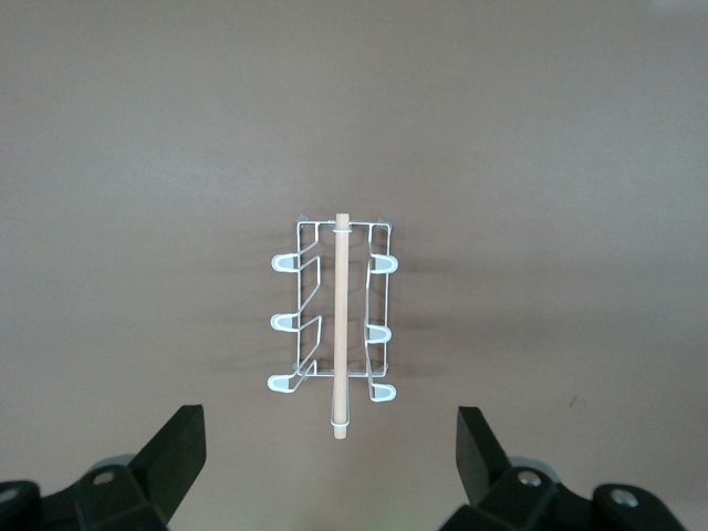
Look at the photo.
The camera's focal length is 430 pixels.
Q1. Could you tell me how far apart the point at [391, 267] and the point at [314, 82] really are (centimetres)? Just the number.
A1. 29.8

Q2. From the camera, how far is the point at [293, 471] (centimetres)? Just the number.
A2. 67.1

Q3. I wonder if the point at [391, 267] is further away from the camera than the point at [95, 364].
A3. no

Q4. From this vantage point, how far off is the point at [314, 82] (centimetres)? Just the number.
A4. 59.4

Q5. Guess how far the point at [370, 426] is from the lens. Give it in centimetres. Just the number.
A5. 66.3

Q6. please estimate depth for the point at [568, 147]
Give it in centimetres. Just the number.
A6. 61.1

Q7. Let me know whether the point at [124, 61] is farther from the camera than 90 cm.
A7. no

